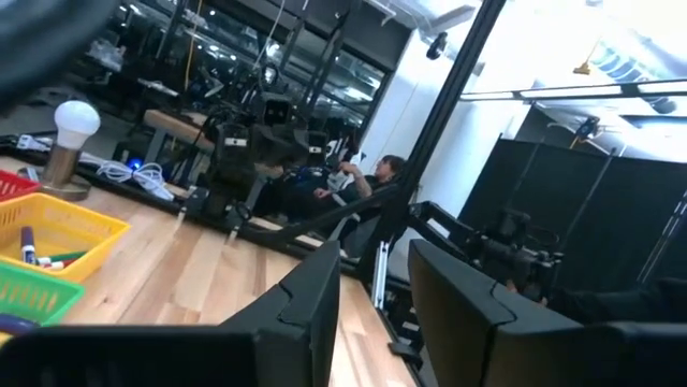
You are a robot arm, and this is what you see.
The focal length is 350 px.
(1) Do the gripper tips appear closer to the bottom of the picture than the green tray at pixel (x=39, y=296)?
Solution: no
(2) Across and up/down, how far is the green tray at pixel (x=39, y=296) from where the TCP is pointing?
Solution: left 274 millimeters, then down 126 millimeters
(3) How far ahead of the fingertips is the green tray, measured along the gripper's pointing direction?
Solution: 151 millimeters
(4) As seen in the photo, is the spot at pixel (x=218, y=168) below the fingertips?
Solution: no
